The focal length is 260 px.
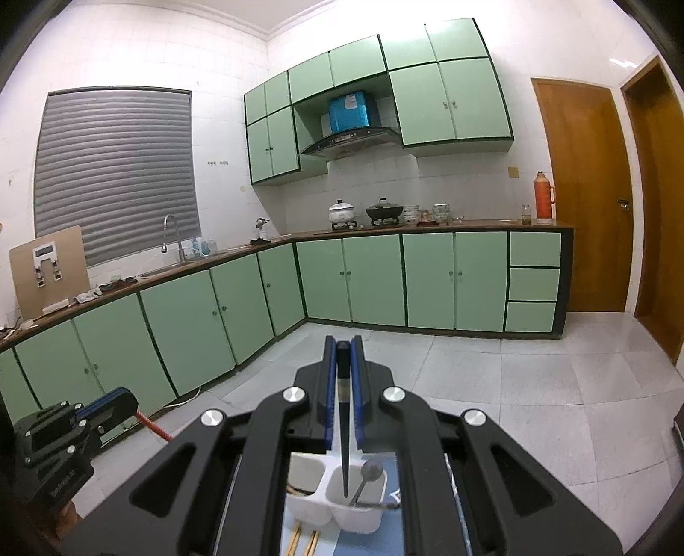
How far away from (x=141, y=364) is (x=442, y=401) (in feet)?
5.324

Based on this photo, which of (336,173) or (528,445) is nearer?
(528,445)

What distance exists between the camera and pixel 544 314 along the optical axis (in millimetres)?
1355

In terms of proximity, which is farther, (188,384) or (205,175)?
(205,175)

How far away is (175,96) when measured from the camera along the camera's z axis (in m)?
1.508

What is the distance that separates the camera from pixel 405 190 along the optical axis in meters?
2.138

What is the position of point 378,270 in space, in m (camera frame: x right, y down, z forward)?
(0.258, -0.065, 1.899)

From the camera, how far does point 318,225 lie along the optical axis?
2.667 metres

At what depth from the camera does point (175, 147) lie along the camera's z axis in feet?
5.380

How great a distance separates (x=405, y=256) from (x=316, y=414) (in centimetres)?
175.6

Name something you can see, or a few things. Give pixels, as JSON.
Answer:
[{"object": "metal spoon", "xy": [367, 477]}, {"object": "black chopstick", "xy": [343, 432]}]

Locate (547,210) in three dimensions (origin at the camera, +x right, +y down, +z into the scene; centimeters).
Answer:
(133.9, -45.3, 128.8)

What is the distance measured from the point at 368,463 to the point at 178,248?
2050 mm

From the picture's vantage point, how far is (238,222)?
230.5 centimetres

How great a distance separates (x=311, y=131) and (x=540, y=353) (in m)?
2.595

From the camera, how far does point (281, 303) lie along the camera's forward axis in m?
2.084

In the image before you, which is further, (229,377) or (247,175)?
(247,175)

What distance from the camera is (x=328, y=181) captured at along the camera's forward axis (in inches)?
97.48
